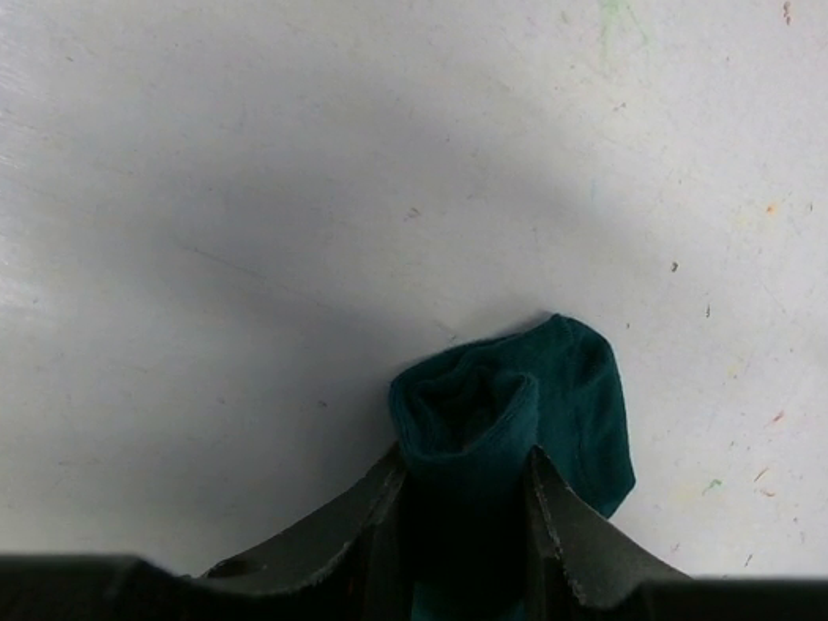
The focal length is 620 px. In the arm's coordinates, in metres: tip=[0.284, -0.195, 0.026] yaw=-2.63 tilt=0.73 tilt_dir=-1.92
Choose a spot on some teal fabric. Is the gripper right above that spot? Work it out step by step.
Teal fabric: pixel (473, 409)
Spot straight below the gripper: (466, 450)
Offset right in the picture ≈ 0.004 m
Offset up in the picture ≈ 0.008 m
Picture right, in the arm's axes = (cos(yaw), sin(yaw)) = (cos(-2.63), sin(-2.63)) = (-0.872, -0.490)
Picture up, in the arm's axes = (-sin(yaw), cos(yaw)) = (0.490, -0.872)
Move = offset right · picture right + offset up · picture up = 0.004 · (-0.872, -0.490) + 0.008 · (0.490, -0.872) = (0.000, -0.009) m
New position = tip + move = (0.284, -0.195) + (0.000, -0.009) = (0.284, -0.204) m
Distance to move = √(0.000² + (-0.009)²) = 0.009 m
Lined up (within 0.02 m)? 0.009 < 0.02, so yes
